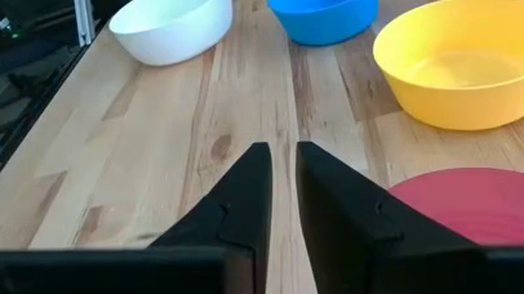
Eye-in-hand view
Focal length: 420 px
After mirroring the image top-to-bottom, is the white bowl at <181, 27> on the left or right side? left
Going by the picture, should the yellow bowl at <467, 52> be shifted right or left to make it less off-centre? left
